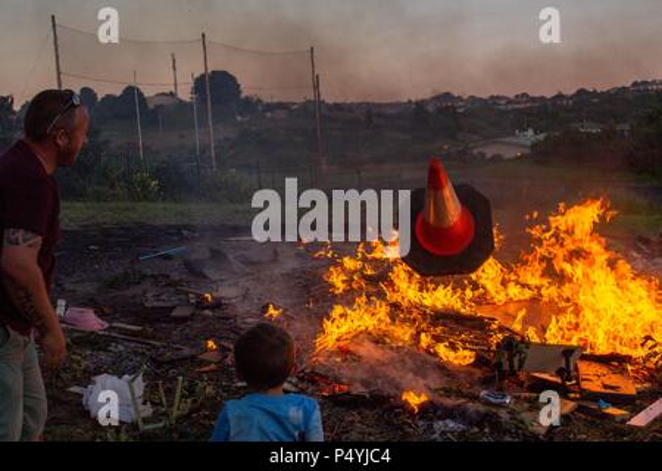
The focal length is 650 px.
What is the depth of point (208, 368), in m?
6.352
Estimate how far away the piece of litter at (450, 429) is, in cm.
512.5
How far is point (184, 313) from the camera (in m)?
7.996
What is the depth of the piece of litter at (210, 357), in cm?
666.4
